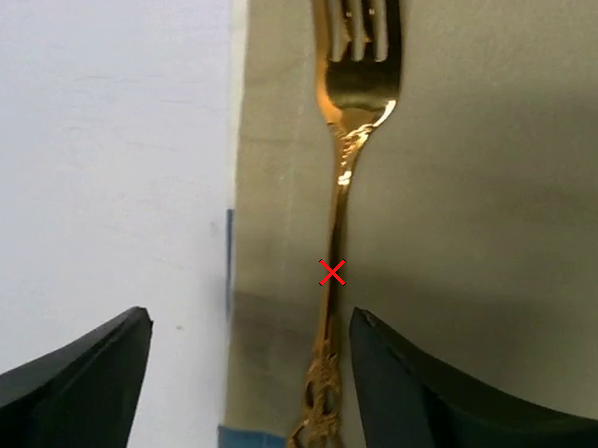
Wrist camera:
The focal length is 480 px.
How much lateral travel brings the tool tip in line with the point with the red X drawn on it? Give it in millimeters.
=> Right: 27 millimeters.
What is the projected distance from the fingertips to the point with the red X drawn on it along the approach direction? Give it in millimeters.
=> 18 millimeters.
